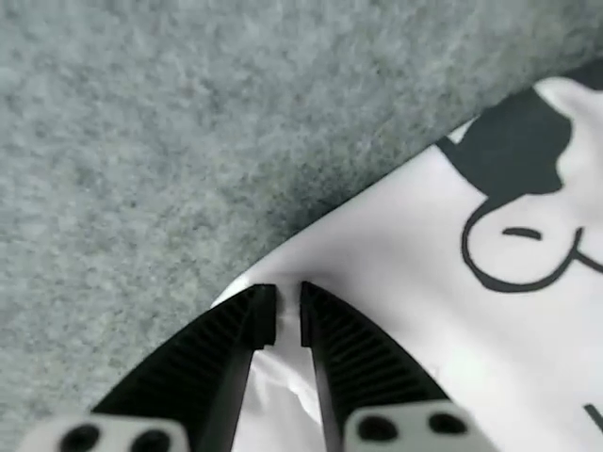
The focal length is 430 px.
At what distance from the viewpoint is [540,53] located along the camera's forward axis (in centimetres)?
9.7

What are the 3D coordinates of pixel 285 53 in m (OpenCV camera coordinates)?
(-0.001, -0.038, 0.096)

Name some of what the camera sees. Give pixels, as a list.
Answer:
- white shirt (424,282)

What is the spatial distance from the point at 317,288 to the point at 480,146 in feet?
0.18

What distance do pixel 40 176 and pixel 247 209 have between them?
0.05 meters

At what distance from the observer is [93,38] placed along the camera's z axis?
0.300 feet

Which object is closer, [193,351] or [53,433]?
[53,433]

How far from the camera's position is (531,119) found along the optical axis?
0.331 ft

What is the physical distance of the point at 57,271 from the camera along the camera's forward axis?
0.12 meters

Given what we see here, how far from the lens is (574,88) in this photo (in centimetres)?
9.7

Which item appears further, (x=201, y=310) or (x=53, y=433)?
(x=201, y=310)

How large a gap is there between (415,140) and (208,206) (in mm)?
57

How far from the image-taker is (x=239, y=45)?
3.75 inches

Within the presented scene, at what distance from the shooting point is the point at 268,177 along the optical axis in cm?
11.3

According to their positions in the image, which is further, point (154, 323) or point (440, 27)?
point (154, 323)

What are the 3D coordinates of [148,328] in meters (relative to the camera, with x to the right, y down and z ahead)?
(-0.046, 0.035, 0.140)

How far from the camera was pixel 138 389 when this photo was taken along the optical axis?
3.37 inches
